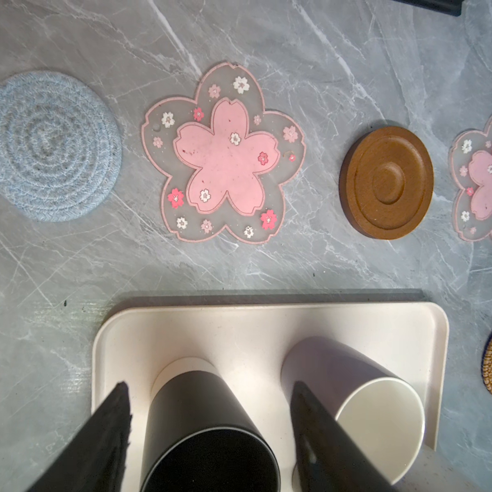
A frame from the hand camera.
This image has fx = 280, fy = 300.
gripper-frame offset to the brown wooden coaster @ (387, 183) (mm): 192 to the right; 8 up; 225 forward
side shift to align with the smooth pink flower coaster @ (223, 155) (mm): 15 to the right
distance camera to the smooth pink flower coaster @ (223, 155) (mm): 255
